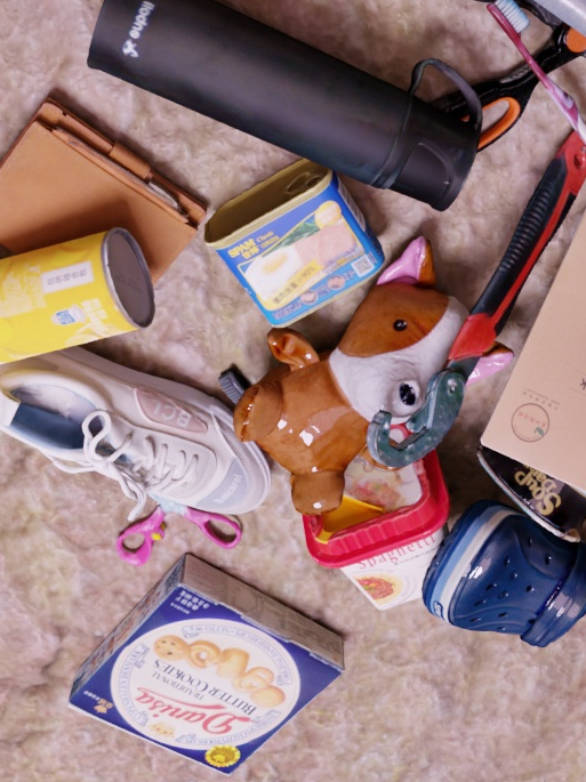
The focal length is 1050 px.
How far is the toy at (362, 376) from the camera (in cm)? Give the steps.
Edges: (428, 240), (256, 446)
True span: about 19.7 cm
Span in the image = sqrt((428 - 256)^2 + (446 - 240)^2) = 268 px
Depth = focal length * true span / span in the image = 1050 * 19.7 / 268 = 77.2 cm
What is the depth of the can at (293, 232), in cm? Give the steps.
Edges: (233, 276), (356, 204)
True span: about 9.9 cm
Span in the image = sqrt((356 - 233)^2 + (276 - 204)^2) = 143 px
Depth = focal length * true span / span in the image = 1050 * 9.9 / 143 = 72.7 cm
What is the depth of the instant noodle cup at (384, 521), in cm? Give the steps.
Edges: (380, 465), (380, 610)
True span: about 11.7 cm
Span in the image = 610 - 465 = 145 px
Depth = focal length * true span / span in the image = 1050 * 11.7 / 145 = 84.7 cm
